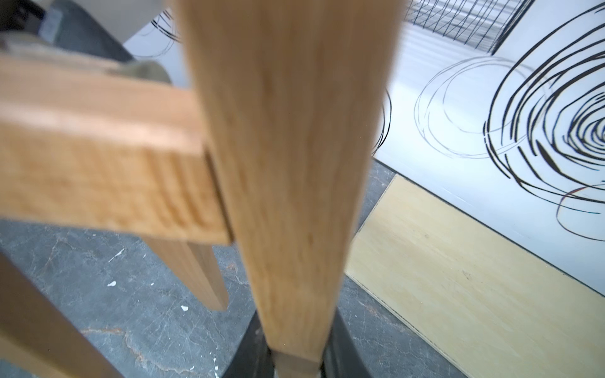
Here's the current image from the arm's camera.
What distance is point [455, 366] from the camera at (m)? 0.309m
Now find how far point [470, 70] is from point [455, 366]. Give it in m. 0.474m
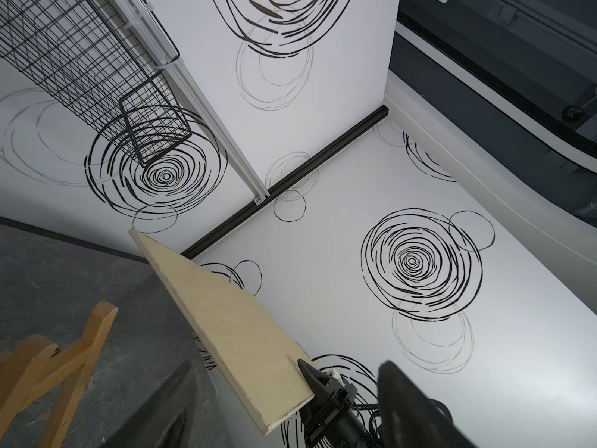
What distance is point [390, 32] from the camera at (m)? 0.689m
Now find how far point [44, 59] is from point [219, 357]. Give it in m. 0.453m
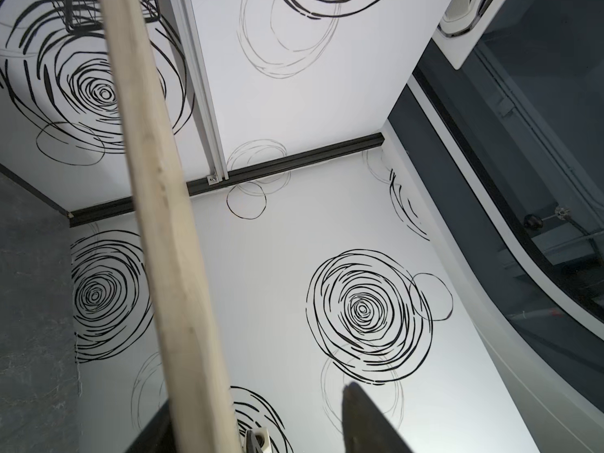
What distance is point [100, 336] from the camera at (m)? 0.605m
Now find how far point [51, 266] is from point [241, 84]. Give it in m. 0.551m
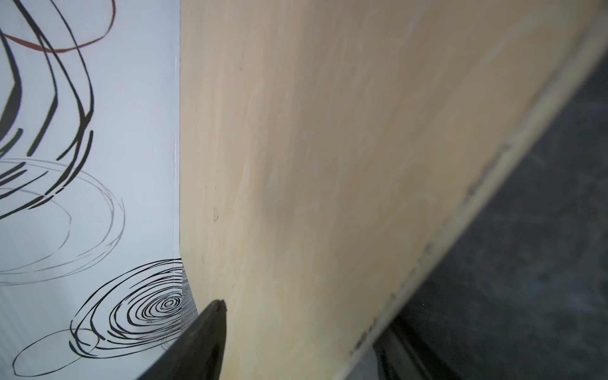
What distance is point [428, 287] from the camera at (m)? 0.080m
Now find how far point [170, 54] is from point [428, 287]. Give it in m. 0.344m
